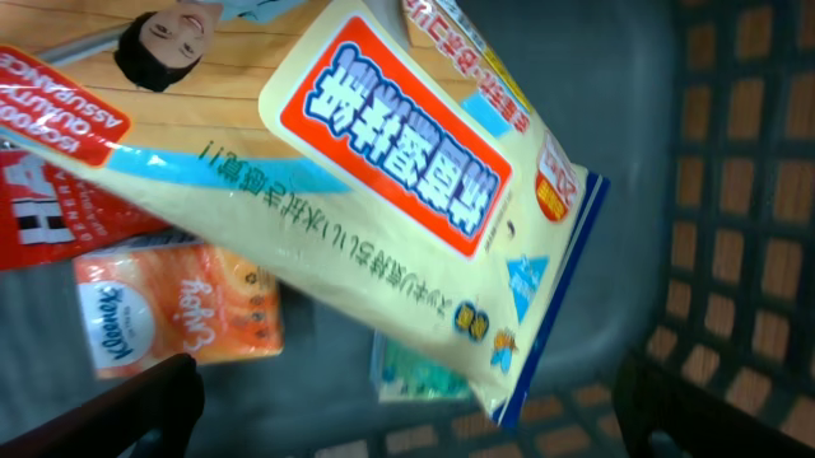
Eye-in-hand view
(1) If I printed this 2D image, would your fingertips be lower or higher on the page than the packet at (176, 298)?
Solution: Lower.
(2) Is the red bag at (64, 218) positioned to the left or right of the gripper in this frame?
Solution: Left.
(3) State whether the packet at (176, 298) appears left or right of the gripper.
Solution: Left.
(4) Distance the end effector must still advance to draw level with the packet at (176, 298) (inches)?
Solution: ~2.7 inches.
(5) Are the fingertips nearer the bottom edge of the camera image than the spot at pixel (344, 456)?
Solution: No.
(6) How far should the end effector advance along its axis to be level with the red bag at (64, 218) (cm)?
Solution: ~6.8 centimetres.
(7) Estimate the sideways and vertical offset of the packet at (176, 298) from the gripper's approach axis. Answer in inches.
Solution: 3.7 inches to the left and 1.1 inches down.
